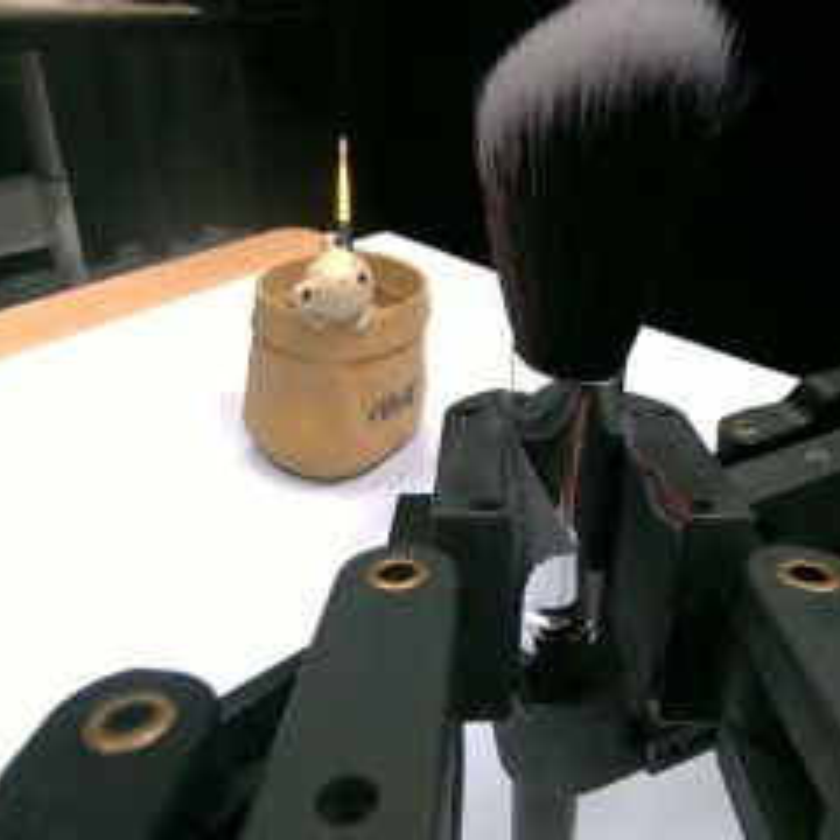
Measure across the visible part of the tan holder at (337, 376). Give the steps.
Physical size ≈ 7.4 cm
Edge pixels: (249, 361), (423, 369)
Size in the image = √((423 − 249)² + (369 − 361)²) = 174 px
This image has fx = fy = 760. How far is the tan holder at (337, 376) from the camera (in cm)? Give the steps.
Depth = focal length × physical size ÷ size in the image = 760 × 7.4 ÷ 174 = 32.3 cm
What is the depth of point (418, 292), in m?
0.334
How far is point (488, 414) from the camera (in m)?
0.102
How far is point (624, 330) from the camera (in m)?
0.085
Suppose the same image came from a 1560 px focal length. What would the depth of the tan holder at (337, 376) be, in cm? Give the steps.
Depth = focal length × physical size ÷ size in the image = 1560 × 7.4 ÷ 174 = 66.3 cm
